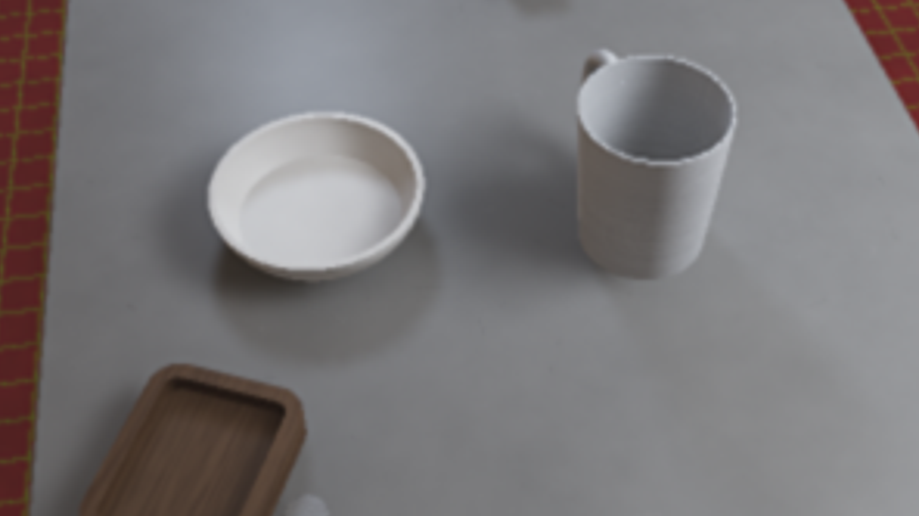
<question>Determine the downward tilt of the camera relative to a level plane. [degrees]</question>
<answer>50 deg</answer>
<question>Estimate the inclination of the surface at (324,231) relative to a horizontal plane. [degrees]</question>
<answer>0 deg</answer>
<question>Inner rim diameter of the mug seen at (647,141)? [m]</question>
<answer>0.077 m</answer>
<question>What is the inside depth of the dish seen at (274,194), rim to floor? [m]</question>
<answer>0.021 m</answer>
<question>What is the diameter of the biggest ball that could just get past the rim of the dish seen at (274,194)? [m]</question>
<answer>0.111 m</answer>
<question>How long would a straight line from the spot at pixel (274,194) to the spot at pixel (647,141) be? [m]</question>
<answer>0.213 m</answer>
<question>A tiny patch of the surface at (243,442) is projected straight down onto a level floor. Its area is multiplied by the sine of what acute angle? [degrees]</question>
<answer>90 deg</answer>
